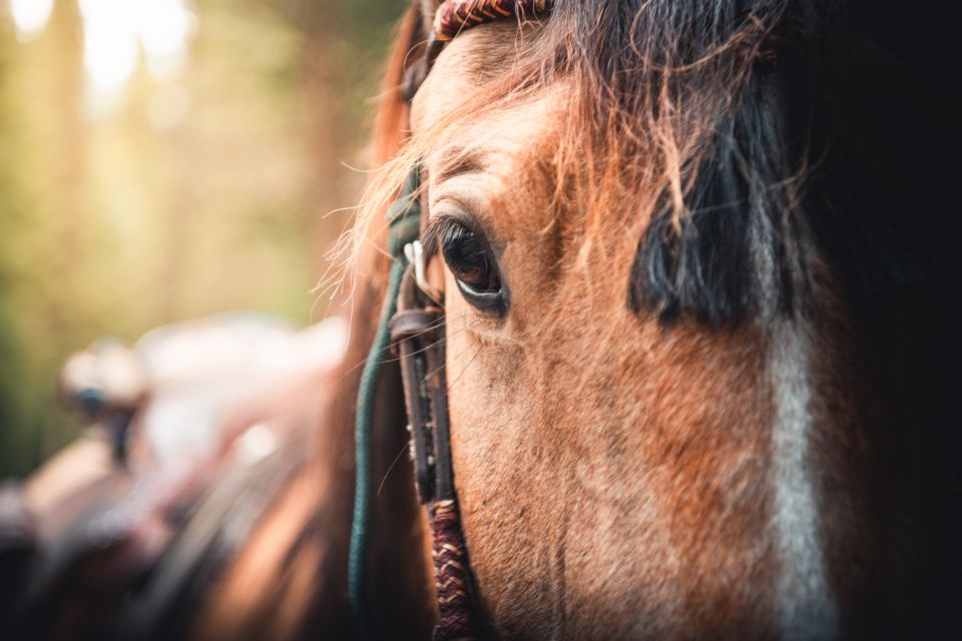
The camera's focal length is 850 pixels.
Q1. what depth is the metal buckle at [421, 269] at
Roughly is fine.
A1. 45cm.

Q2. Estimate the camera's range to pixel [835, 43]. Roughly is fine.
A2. 34cm.

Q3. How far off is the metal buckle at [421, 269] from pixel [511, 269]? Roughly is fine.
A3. 9cm.

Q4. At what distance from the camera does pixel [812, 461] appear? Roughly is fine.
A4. 31cm.

